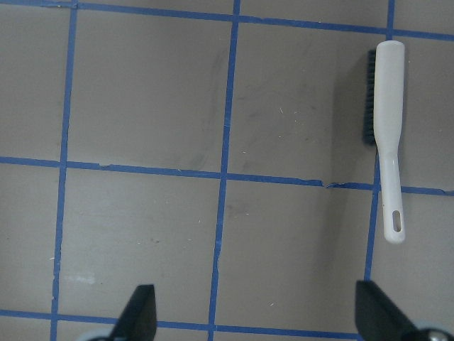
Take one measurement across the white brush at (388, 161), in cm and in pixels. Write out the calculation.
Real size ≈ 26.9 cm
Opposite edges: (388, 40), (389, 241)
Size in the image = √((389 − 388)² + (241 − 40)²) = 201 px
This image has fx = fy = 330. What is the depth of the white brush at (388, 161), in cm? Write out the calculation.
Depth = focal length × real size / size in the image = 330 × 26.9 / 201 = 44.2 cm
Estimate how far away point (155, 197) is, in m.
0.50
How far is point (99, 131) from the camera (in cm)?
49.7
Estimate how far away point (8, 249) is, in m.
0.50
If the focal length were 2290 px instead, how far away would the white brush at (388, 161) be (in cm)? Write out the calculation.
Depth = focal length × real size / size in the image = 2290 × 26.9 / 201 = 306.5 cm
